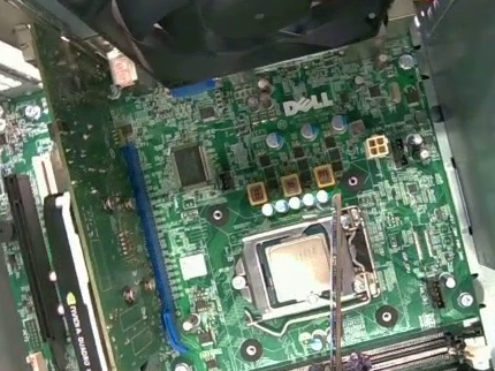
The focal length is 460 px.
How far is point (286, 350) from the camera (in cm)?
24.6
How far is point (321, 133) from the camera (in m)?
0.247
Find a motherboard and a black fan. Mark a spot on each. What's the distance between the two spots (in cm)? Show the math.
Motherboard: at (162, 226), depth ≈ 24.7 cm
Black fan: at (203, 2), depth ≈ 14.0 cm
Gap across the image ≈ 8.7 cm
Depth gap = 24.7 - 14.0 = 10.7 cm
Straight-line distance = √(gap across the image² + depth gap²) = √(8.7² + 10.7²) = 13.8 cm
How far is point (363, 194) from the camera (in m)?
0.246
